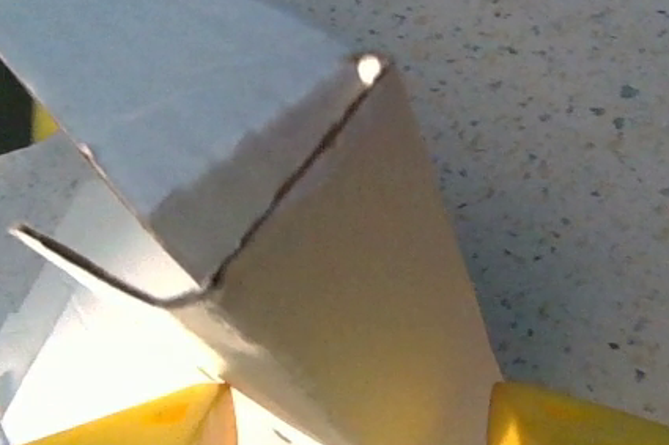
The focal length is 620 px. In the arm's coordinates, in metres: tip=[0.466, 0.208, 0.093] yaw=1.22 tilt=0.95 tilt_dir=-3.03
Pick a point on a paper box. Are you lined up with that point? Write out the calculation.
Paper box: at (257, 140)
Going straight down, the gripper lands at: (361, 414)
Gap right in the image ≈ 0.016 m, after correcting for the viewing angle (in raw pixels, the point is left of the landing spot)
Gap up in the image ≈ 0.025 m
Image right, in the arm's axes = (cos(yaw), sin(yaw)) = (cos(1.22), sin(1.22)) = (0.344, 0.939)
Image up, in the arm's axes = (-sin(yaw), cos(yaw)) = (-0.939, 0.344)
Move = gap right × image right + gap up × image up = 0.016 × (0.344, 0.939) + 0.025 × (-0.939, 0.344) = (-0.018, 0.024) m
Target = tip + move = (0.466, 0.208) + (-0.018, 0.024) = (0.448, 0.232) m
Length of the move = √((-0.018)² + 0.024²) = 0.030 m
Lined up (within 0.02 m)? 0.030 ≥ 0.02, so no
